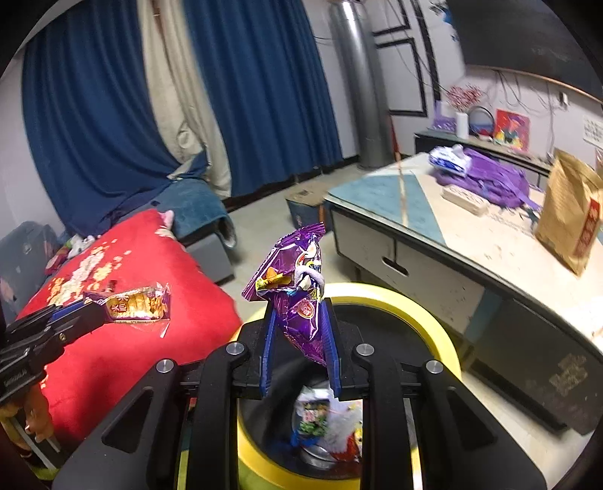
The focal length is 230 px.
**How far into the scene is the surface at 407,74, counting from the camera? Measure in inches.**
That's 58.9 inches.

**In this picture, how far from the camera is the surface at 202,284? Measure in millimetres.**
I'd say 317 millimetres.

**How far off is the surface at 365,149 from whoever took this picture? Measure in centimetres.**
About 207.1 centimetres.

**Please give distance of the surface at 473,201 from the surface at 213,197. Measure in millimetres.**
It comes to 1111 millimetres.

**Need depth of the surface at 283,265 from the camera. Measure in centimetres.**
It's roughly 12.9 centimetres from the lens.

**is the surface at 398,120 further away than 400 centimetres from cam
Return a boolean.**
false

